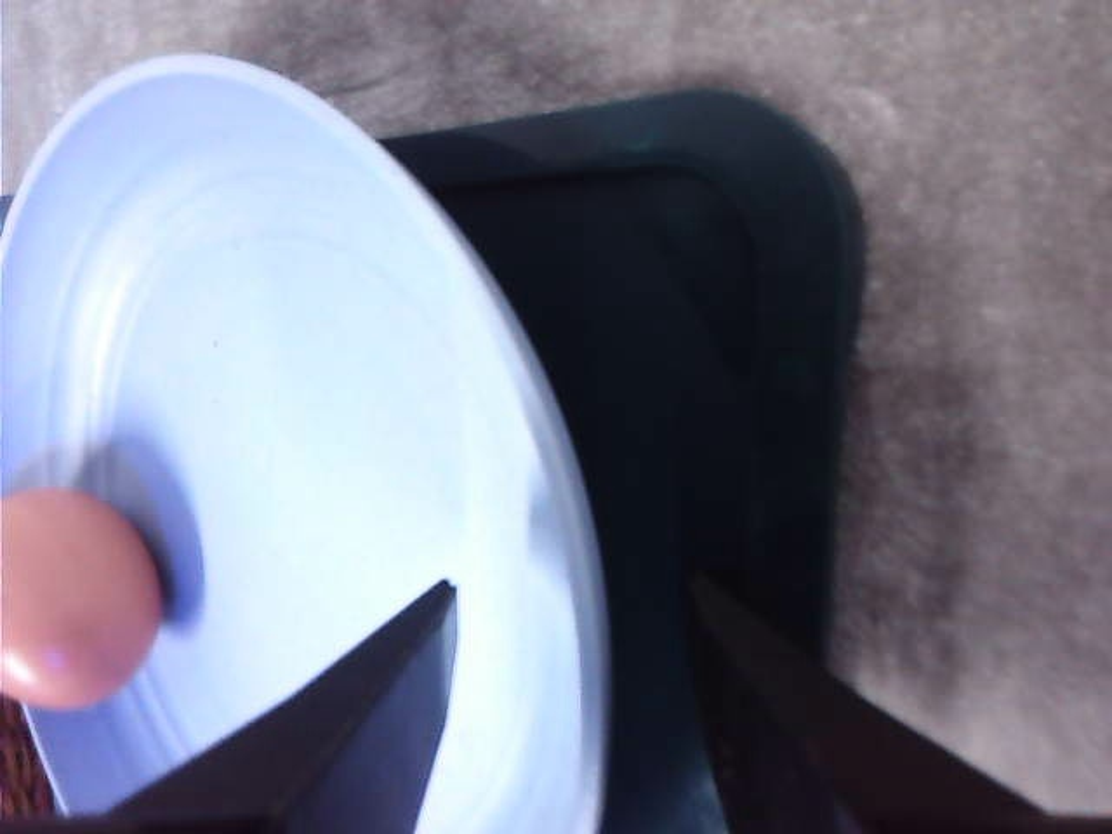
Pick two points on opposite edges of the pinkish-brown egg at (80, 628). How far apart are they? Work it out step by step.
Real size ≈ 5.2 cm
Edges: (80, 494), (80, 706)
Size in pixels = 706 - 494 = 212 px
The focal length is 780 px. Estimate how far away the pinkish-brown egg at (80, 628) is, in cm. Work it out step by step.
Distance from the camera = focal length * real size / size in pixels = 780 * 5.2 / 212 = 19.1 cm
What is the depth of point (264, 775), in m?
0.071
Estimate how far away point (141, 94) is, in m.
0.139
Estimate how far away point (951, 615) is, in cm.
10.8
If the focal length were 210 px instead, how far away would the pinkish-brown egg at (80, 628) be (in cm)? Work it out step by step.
Distance from the camera = focal length * real size / size in pixels = 210 * 5.2 / 212 = 5.2 cm
